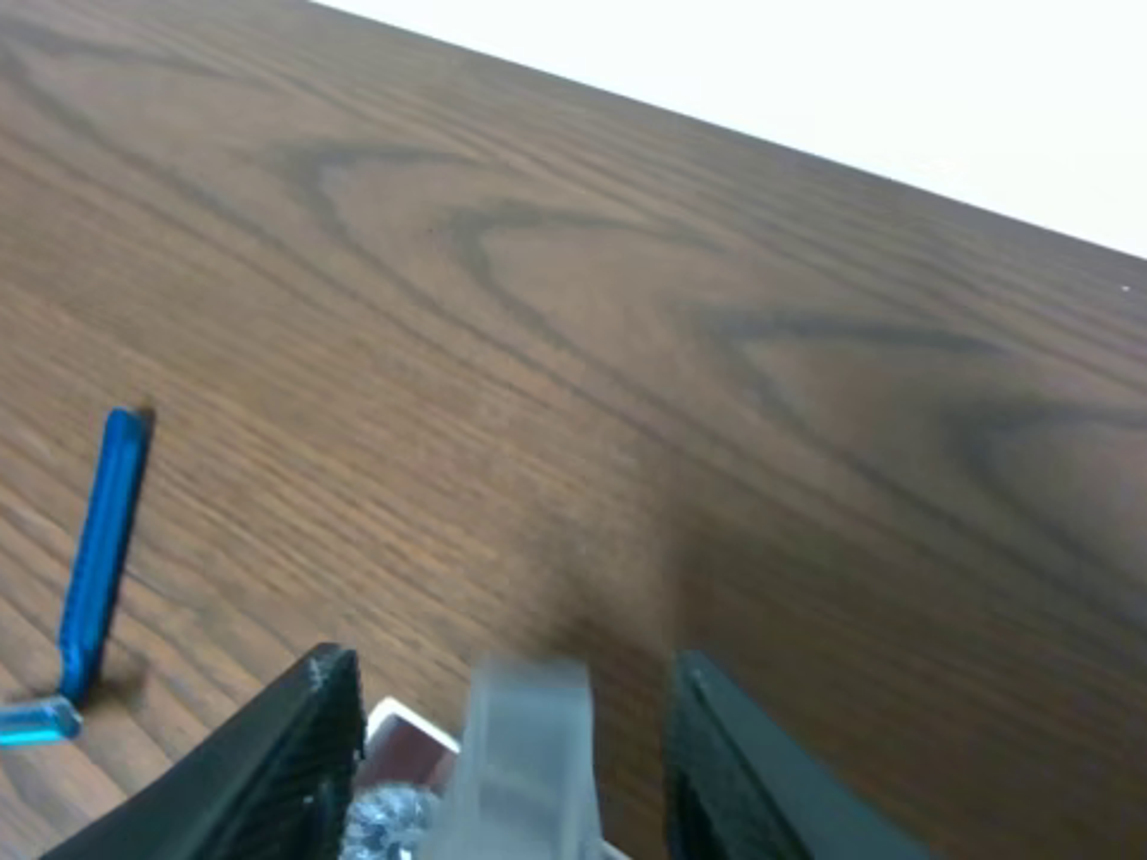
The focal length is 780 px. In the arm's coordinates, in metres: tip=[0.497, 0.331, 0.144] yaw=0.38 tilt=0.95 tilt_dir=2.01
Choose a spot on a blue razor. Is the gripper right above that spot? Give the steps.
Blue razor: pixel (39, 720)
Going straight down, the gripper lands at: (549, 800)
Gap right in the picture ~ -0.143 m
Gap up in the picture ~ 0.018 m
Picture right, in the arm's axes = (cos(yaw), sin(yaw)) = (cos(0.38), sin(0.38)) = (0.929, 0.371)
Picture up, in the arm's axes = (-sin(yaw), cos(yaw)) = (-0.371, 0.929)
Move = gap right * picture right + gap up * picture up = -0.143 * (0.929, 0.371) + 0.018 * (-0.371, 0.929) = (-0.140, -0.036) m
New position = tip + move = (0.497, 0.331) + (-0.140, -0.036) = (0.357, 0.295) m
Length of the move = sqrt((-0.140)**2 + (-0.036)**2) = 0.145 m
Lined up (within 0.02 m)? 0.145 >= 0.02, so no
